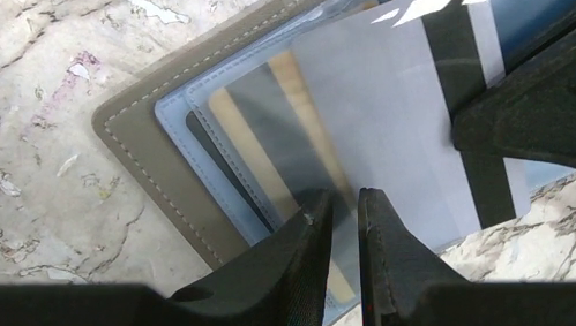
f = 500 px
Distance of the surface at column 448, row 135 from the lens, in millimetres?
Approximately 147 millimetres.
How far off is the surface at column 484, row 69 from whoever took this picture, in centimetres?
About 13.8 centimetres.
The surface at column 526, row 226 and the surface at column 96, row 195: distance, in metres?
roughly 0.161 metres
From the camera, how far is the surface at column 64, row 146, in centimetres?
Close to 13.6 centimetres.
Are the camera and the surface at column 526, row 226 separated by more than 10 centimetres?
yep
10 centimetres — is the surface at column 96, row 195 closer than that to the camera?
nope
